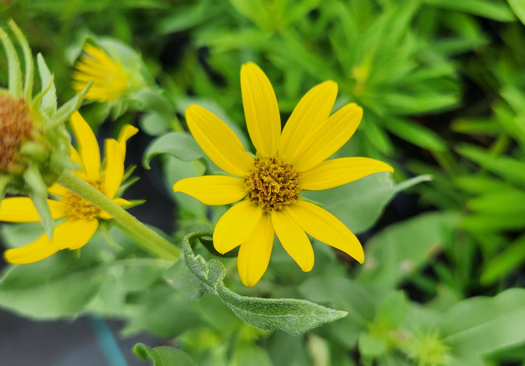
What distance is the flower stem @ (x=122, y=218) from the camera at? Somewhere near 14.0 centimeters.
how wide the flower stem @ (x=122, y=218) is? Looks like 0.3 centimeters.
width of the yellow disc florets @ (x=272, y=183)? 1.5 centimeters
the yellow flower @ (x=277, y=174), width My estimate is 6.0 centimeters.
